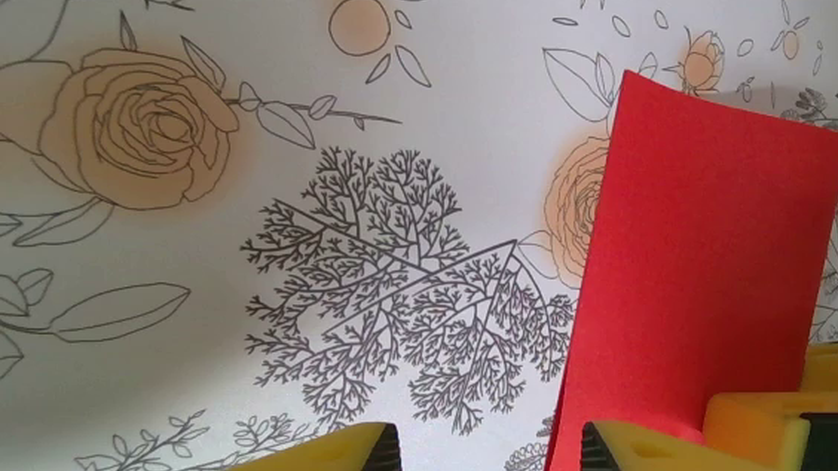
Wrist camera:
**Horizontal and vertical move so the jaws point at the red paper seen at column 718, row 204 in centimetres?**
6.9 cm right; 0.5 cm up.

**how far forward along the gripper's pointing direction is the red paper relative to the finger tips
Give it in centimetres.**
9.0 cm.

